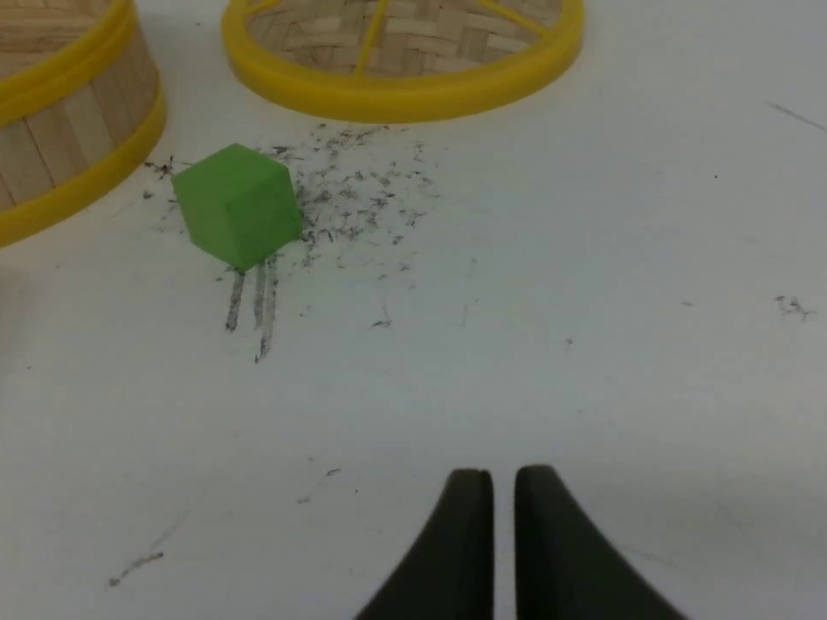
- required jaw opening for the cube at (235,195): 4.9 cm.
